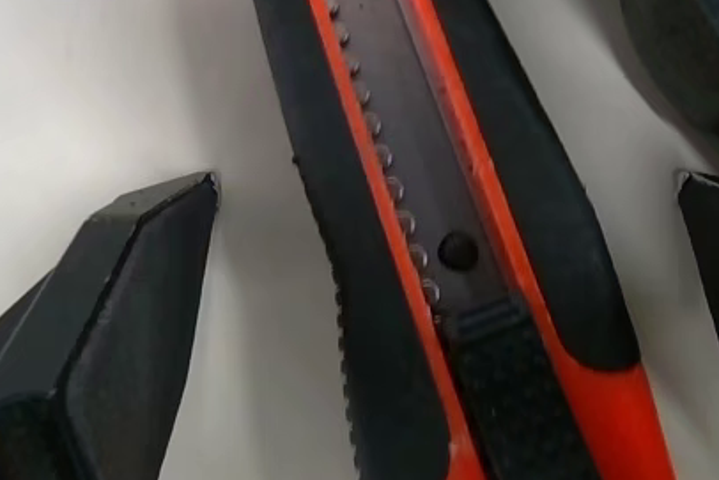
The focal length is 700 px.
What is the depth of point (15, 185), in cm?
10.2
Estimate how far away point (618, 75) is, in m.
0.107
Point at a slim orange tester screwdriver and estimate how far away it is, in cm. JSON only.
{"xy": [503, 417], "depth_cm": 7.7}
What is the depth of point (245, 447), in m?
0.094
